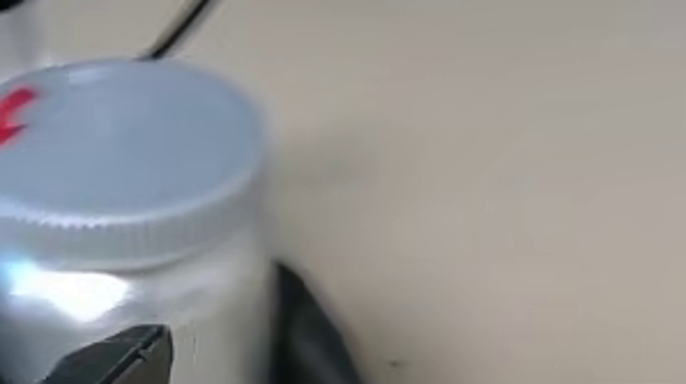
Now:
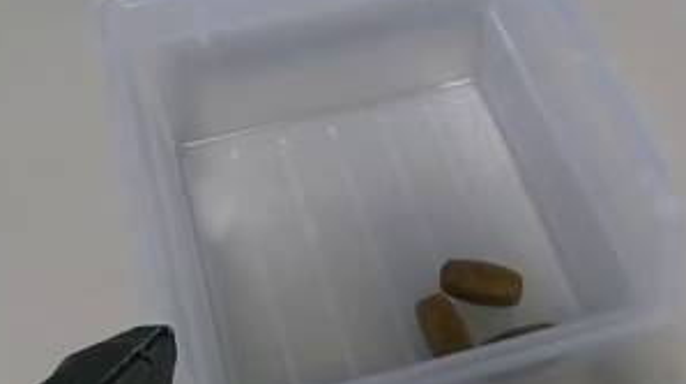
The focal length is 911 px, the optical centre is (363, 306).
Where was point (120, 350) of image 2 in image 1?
on the gripper
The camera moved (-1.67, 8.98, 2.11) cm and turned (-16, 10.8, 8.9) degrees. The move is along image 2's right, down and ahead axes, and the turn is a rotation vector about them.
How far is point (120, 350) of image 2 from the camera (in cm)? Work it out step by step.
In image 1: it moves with the camera, so can't triangulate
Depth by eye ≈ 11.2 cm
